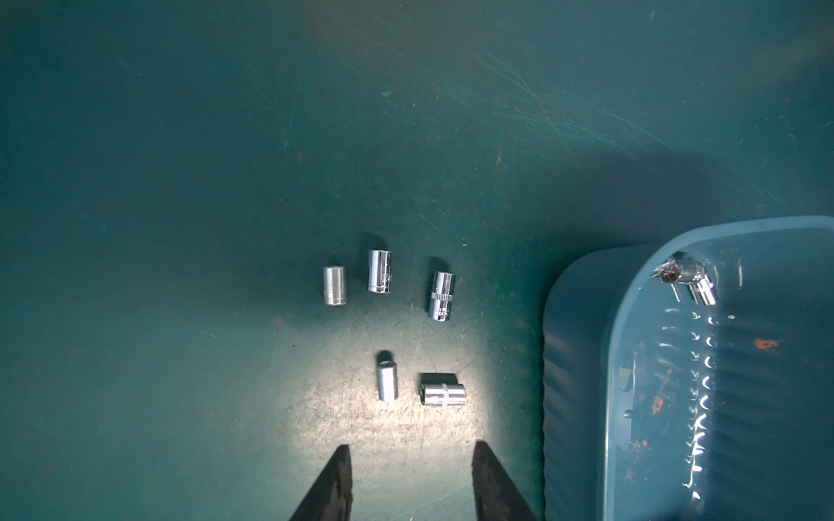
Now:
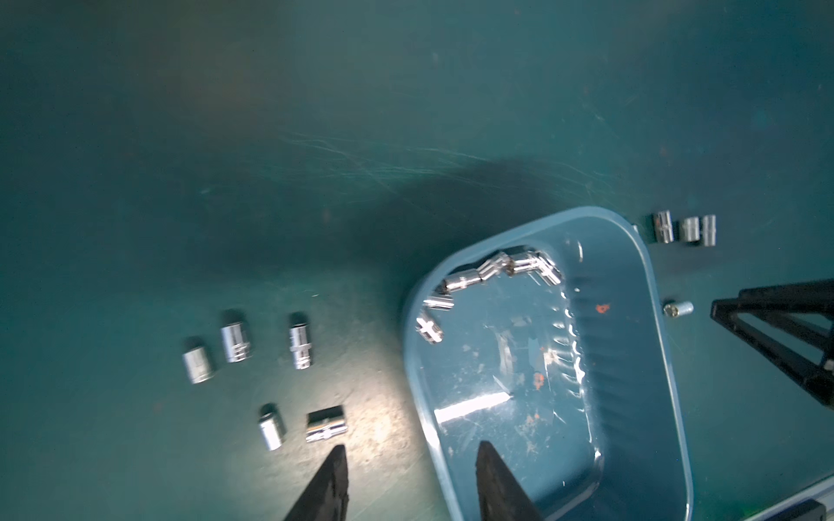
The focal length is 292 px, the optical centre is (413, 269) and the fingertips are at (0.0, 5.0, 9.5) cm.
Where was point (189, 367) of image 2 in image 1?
[327, 285]
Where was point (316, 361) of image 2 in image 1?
[450, 317]
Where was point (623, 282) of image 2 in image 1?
[815, 319]
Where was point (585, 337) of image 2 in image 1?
[721, 372]
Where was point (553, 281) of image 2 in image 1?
[706, 300]
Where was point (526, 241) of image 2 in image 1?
[689, 249]
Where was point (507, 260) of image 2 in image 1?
[673, 266]
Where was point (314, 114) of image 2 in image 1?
[517, 42]
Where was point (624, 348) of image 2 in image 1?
[781, 393]
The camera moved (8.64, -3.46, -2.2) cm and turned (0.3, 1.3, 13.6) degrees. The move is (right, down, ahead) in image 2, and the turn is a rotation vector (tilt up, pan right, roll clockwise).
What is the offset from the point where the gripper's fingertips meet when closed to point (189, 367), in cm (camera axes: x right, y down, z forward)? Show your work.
In image 1: (327, 285)
Lens distortion: small
With the camera's turn undone = (327, 285) rotated by (-0.3, -1.3, -13.6) degrees = (326, 307)
Disparity in x = 326 − 189 = 137 px
Pixels from centre = 326 − 413 = -87 px
Depth = (focal length × move right − pixels from centre × move ahead) ÷ disparity = (292 × 8.64 − (-87) × (-2.2)) ÷ 137 = (2522.88 − 191.4) ÷ 137 = 2331.48 ÷ 137 = 17.0 cm
Right of the camera ≈ -13.1 cm
Down from the camera ≈ 5.3 cm
From the fingertips = (right, down, depth) − fingertips = (-13.1, 5.3, 17.0) − (0.0, 5.0, 9.5) = (-13.1, 0.3, 7.5) cm
Is that point where the fingertips would close? no
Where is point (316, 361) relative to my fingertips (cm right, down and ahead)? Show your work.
In image 1: (450, 317)
Lens distortion: small
With the camera's turn undone = (450, 317) rotated by (-0.3, -1.3, -13.6) degrees = (454, 309)
Disparity in x = 454 − 316 = 138 px
Pixels from centre = 454 − 413 = 41 px
Depth = (focal length × move right − pixels from centre × move ahead) ÷ disparity = (292 × 8.64 − 41 × (-2.2)) ÷ 138 = (2522.88 − (-90.2)) ÷ 138 = 2613.08 ÷ 138 = 18.9 cm
Right of the camera ≈ -6.3 cm
Down from the camera ≈ 5.5 cm
From the fingertips = (right, down, depth) − fingertips = (-6.3, 5.5, 18.9) − (0.0, 5.0, 9.5) = (-6.3, 0.5, 9.4) cm
Is that point where the fingertips would close? no
